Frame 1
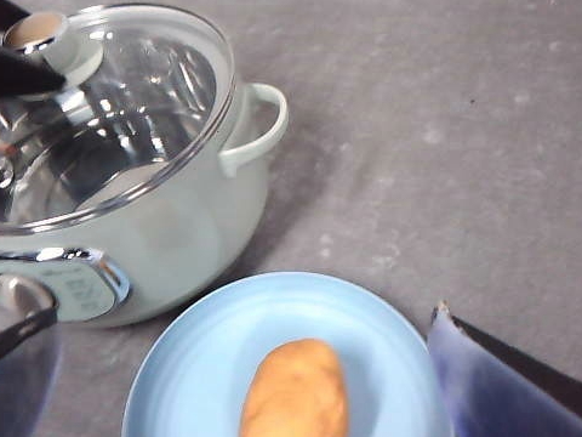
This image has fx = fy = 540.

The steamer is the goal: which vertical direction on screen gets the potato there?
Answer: up
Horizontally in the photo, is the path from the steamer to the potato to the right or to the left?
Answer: right
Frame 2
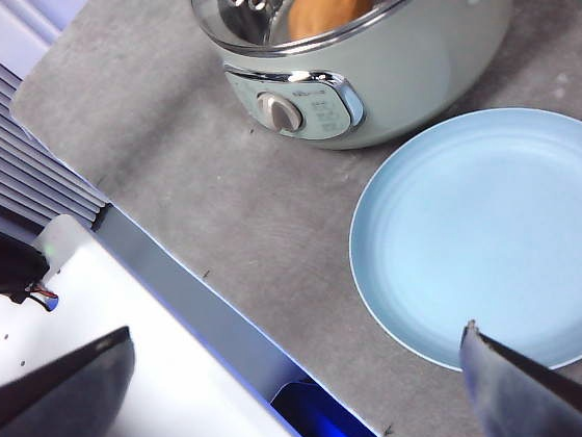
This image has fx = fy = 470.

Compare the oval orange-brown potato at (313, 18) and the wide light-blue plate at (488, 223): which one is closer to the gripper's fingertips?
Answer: wide light-blue plate
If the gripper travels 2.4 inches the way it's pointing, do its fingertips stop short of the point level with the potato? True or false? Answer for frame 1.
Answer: true
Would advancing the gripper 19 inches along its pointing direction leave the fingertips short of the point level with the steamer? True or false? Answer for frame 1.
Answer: false
